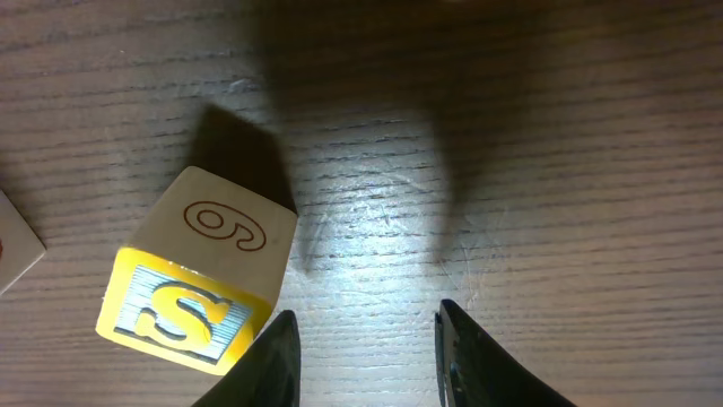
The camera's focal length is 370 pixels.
gap fingertips the yellow-faced block ... 0.044 m
